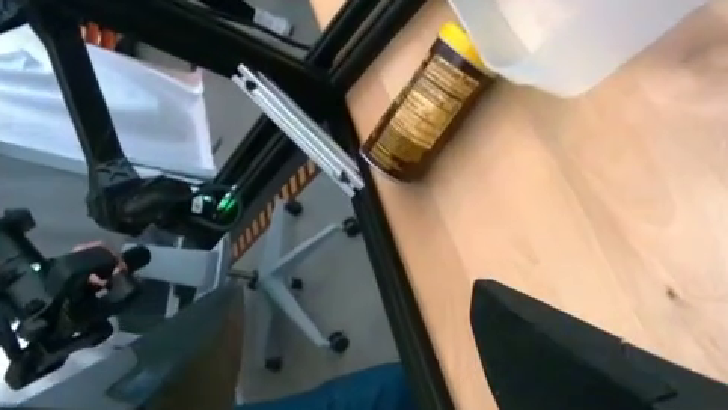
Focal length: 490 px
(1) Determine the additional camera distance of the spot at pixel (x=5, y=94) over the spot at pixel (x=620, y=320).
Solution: 183.2 centimeters behind.
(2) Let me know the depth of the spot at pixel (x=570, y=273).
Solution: About 28.6 centimeters from the camera.
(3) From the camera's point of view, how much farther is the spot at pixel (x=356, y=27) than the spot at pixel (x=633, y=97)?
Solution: Roughly 18.9 centimeters.
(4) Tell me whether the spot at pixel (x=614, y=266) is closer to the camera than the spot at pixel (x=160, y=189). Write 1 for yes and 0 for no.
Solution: 1
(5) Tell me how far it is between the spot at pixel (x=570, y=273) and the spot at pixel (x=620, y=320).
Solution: Roughly 3.5 centimeters.
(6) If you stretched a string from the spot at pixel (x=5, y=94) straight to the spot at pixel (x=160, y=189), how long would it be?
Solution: They're about 214.3 centimeters apart.
